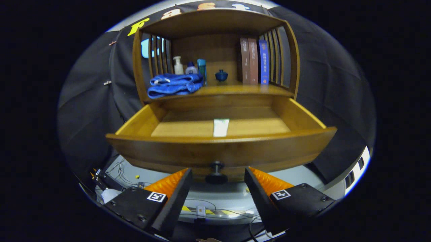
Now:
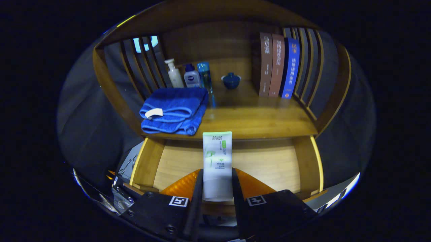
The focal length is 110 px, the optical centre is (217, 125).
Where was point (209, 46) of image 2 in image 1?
[206, 53]
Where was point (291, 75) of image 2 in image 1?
[264, 65]
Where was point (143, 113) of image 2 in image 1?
[153, 81]
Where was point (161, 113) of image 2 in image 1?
[168, 80]
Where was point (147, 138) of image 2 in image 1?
[148, 105]
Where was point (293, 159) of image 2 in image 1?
[283, 125]
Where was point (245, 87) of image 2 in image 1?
[232, 80]
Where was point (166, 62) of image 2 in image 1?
[174, 58]
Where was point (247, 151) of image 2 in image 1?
[238, 120]
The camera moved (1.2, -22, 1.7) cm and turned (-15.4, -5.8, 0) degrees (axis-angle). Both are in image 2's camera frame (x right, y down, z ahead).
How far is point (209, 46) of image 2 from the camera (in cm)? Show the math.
Match in image 1: (206, 53)
Lens distortion: too large to triangulate
Depth by eye ≈ 34.2 cm
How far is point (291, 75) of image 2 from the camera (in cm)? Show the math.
Match in image 1: (264, 65)
Lens distortion: too large to triangulate
Depth by eye ≈ 25.6 cm
